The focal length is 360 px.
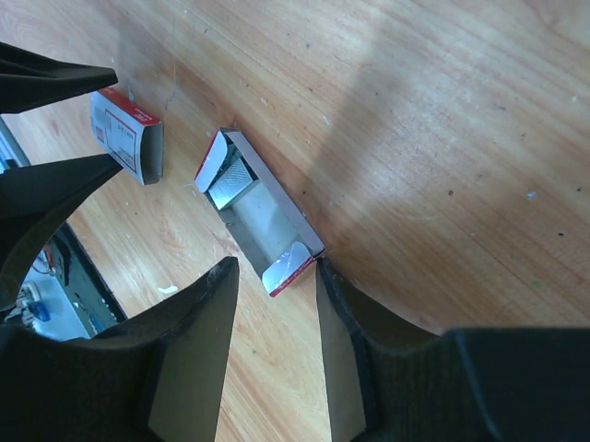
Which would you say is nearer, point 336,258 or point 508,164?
point 508,164

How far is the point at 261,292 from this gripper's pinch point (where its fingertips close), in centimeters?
4.4

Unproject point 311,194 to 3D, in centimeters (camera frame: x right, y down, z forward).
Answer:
(0.8, -1.0, 14.5)

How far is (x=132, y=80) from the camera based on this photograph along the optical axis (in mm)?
218

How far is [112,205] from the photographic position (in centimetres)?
29.7

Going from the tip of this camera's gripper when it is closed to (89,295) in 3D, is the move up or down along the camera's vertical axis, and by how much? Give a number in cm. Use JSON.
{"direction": "down", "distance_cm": 7.2}

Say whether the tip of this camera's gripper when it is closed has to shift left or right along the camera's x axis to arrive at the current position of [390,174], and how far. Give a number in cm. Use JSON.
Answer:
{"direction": "right", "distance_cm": 3.9}

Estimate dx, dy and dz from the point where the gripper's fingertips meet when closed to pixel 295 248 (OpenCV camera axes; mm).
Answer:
(8, -7, 8)

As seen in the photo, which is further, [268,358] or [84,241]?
[84,241]

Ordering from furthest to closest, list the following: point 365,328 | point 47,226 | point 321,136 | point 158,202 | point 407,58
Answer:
point 158,202 → point 47,226 → point 321,136 → point 407,58 → point 365,328

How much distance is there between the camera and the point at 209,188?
177mm

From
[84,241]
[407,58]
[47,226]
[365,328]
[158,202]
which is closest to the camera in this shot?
[365,328]

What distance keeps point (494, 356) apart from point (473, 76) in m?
0.086

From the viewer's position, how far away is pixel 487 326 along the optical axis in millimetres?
111

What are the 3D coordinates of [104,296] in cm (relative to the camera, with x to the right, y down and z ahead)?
(-21.0, 8.8, 39.8)

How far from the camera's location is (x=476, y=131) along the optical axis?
98 mm

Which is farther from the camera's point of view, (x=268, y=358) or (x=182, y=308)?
(x=268, y=358)

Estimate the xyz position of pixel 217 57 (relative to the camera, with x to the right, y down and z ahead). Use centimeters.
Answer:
(-3.4, -7.2, 16.0)

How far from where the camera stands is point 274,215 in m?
0.159

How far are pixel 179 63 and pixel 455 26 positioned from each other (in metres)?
0.135

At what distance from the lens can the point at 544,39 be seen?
83 mm

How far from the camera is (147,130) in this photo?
20.2 cm

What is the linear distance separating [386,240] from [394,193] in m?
0.018

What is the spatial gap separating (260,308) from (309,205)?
73mm

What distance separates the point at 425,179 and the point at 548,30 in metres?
0.046

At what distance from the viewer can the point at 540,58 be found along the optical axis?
0.084m

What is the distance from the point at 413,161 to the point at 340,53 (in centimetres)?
4.3
